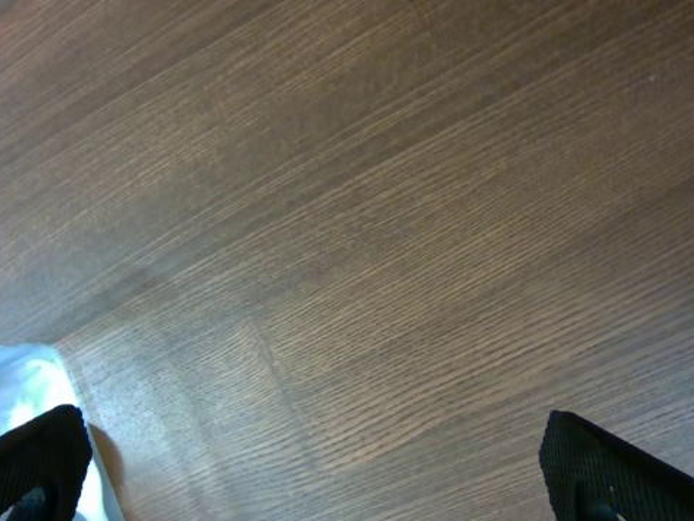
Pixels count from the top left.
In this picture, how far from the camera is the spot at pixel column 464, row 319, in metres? About 0.253 metres.
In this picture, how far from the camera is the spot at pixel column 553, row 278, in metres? About 0.247 metres.
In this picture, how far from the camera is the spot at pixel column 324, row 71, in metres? About 0.275 metres.
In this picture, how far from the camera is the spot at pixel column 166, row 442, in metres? About 0.276 metres.
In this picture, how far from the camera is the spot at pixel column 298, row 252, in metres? About 0.271 metres.
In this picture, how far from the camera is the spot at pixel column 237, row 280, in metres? About 0.276 metres.
